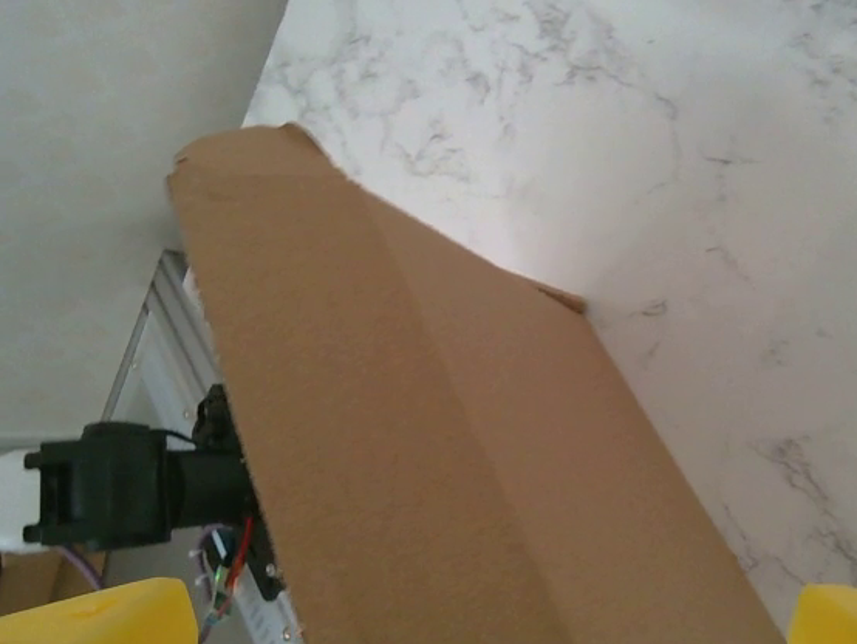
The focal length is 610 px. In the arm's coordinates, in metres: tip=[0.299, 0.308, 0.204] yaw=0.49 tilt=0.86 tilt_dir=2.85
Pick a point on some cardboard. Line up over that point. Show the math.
Cardboard: pixel (508, 568)
Spot straight below the gripper: (803, 516)
Gap right in the image ≈ -0.019 m
Gap up in the image ≈ 0.000 m
Image right, in the arm's axes = (cos(yaw), sin(yaw)) = (cos(0.49), sin(0.49)) = (0.882, 0.471)
Image up, in the arm's axes = (-sin(yaw), cos(yaw)) = (-0.471, 0.882)
Move = gap right · image right + gap up · image up = -0.019 · (0.882, 0.471) + 0.000 · (-0.471, 0.882) = (-0.017, -0.009) m
Goal = tip + move = (0.299, 0.308) + (-0.017, -0.009) = (0.282, 0.299) m
Distance to move = √((-0.017)² + (-0.009)²) = 0.019 m
Lined up before the move (within 0.02 m)? 0.019 < 0.02, so yes
